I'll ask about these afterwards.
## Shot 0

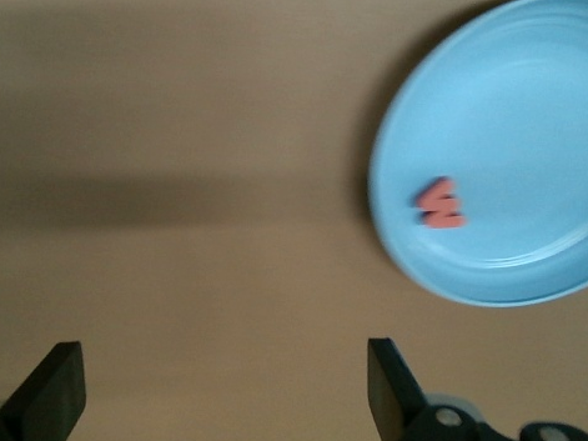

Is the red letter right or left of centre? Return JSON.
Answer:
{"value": "right"}
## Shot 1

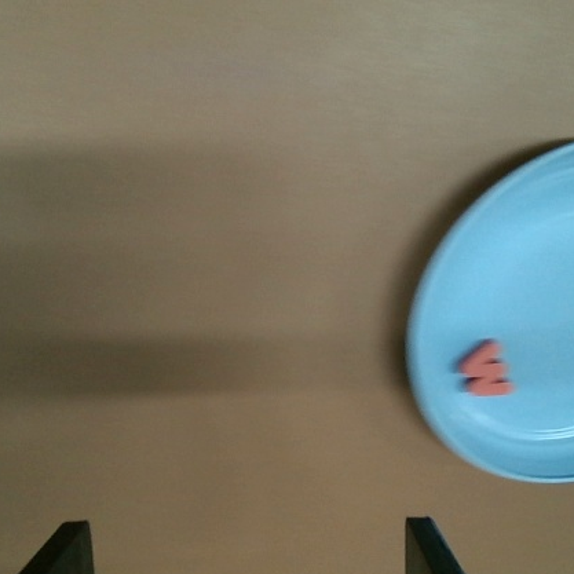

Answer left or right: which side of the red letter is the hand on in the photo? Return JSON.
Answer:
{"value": "left"}
